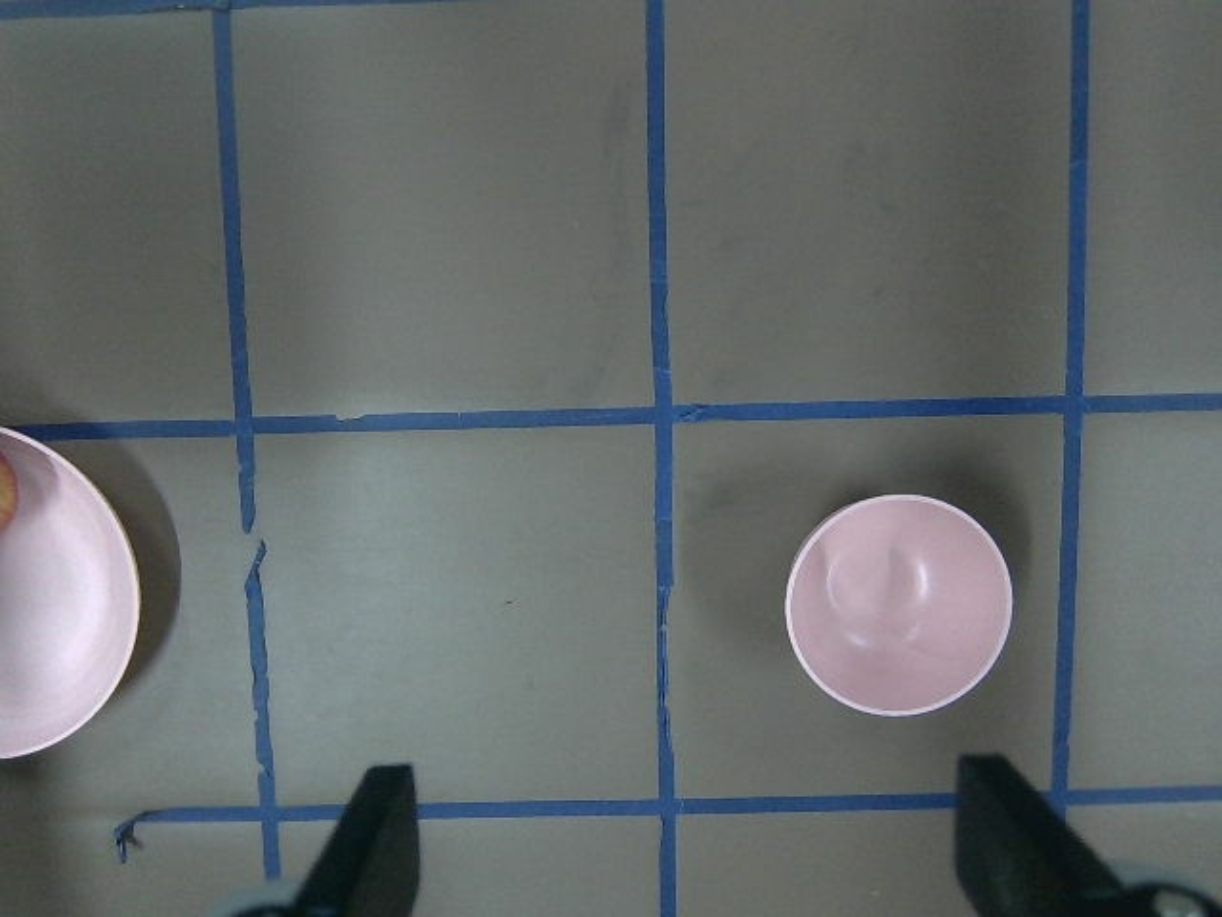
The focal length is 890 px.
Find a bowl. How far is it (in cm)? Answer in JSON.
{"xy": [898, 597], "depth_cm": 52.5}
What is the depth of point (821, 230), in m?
0.50
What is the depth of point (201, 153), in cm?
49.8
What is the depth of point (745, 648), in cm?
53.6
